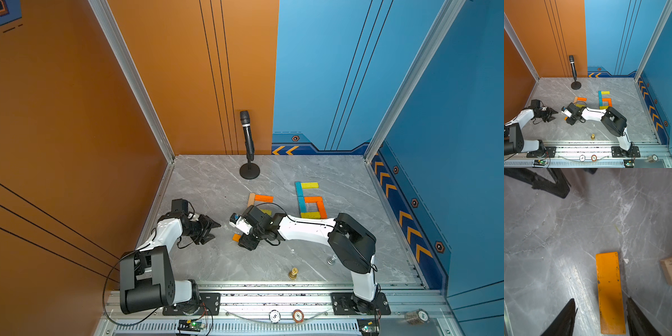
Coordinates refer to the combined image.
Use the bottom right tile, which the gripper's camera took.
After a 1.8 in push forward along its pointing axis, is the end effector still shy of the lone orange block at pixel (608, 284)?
nope
